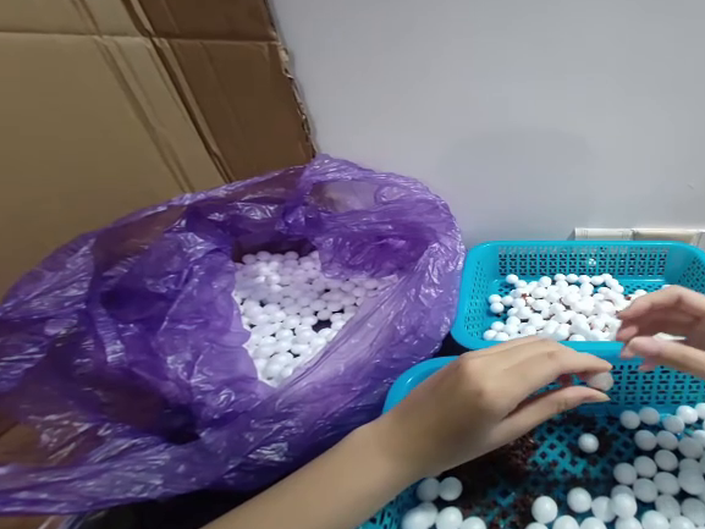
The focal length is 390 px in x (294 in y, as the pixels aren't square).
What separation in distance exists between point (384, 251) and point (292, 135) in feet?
0.661

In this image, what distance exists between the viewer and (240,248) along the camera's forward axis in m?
0.547

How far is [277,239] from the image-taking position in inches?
21.12

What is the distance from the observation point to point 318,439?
30.8cm

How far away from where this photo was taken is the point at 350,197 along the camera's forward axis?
517 mm

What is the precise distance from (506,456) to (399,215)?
27.3 cm

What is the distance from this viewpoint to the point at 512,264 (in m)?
0.462

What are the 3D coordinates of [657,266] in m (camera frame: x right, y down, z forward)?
(0.361, 0.014, 0.397)

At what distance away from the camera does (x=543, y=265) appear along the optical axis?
0.449m

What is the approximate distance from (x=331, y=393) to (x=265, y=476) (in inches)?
2.58

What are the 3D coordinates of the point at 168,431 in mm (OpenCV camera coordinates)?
(-119, 159, 396)

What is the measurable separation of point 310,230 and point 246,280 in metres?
0.143

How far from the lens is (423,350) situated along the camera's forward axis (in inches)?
12.71

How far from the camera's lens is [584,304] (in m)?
0.373

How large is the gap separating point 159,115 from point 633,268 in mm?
570

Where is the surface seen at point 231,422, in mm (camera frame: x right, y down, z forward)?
(-65, 128, 319)

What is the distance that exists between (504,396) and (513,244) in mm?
306

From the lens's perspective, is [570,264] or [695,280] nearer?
[695,280]

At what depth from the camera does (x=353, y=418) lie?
12.56 inches
